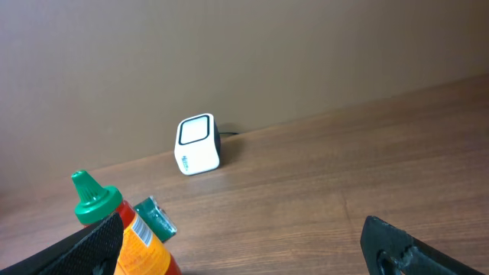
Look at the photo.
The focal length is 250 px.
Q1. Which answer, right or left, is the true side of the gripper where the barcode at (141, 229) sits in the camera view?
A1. Left

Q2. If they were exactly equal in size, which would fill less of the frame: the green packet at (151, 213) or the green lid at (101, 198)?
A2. The green packet

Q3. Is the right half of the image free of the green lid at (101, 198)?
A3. Yes

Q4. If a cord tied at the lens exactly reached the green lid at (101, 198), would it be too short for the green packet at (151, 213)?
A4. Yes

